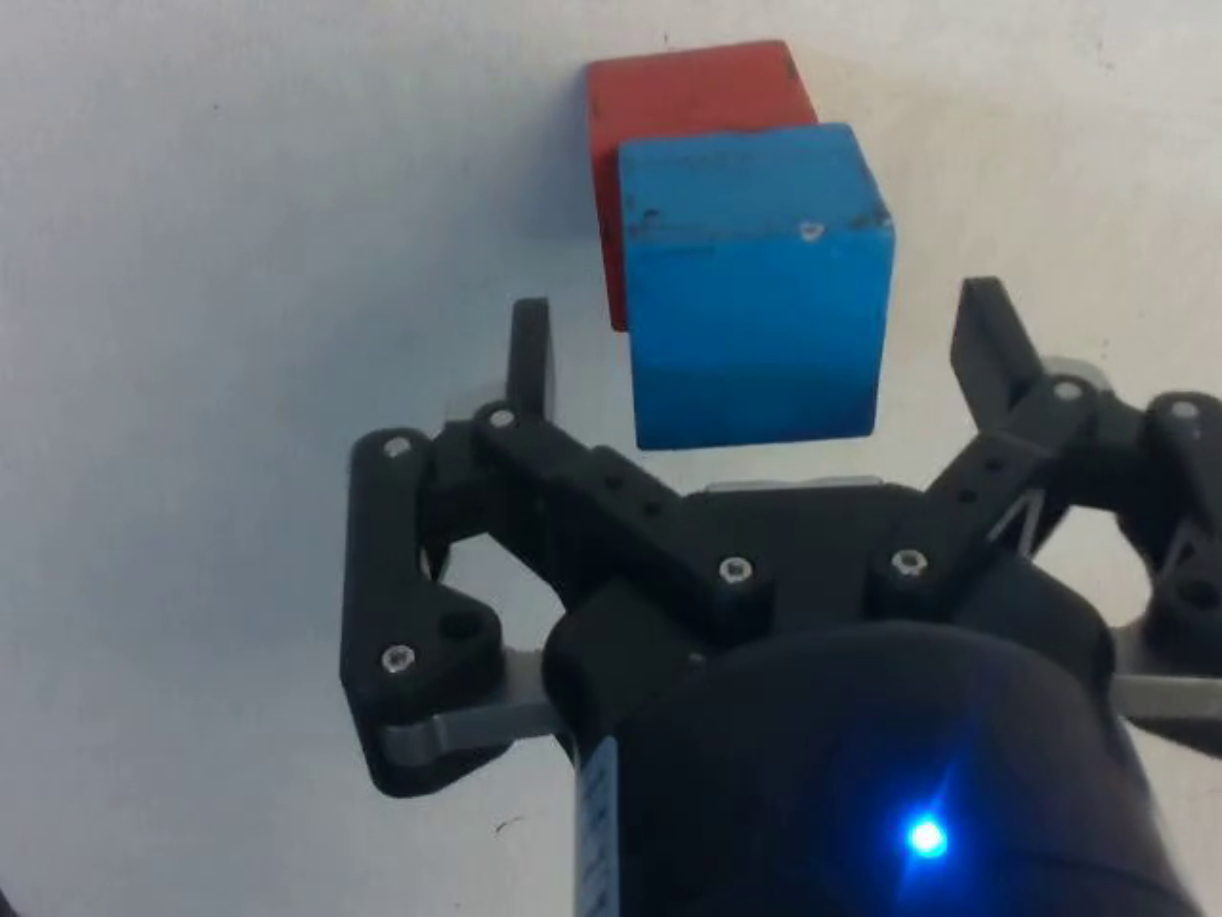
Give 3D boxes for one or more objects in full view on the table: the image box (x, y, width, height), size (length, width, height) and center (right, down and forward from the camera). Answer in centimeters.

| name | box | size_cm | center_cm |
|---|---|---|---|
| blue cube | [619, 124, 275, 325] | [4.9, 4.8, 10.2] | [2.7, -5.4, 26.7] |

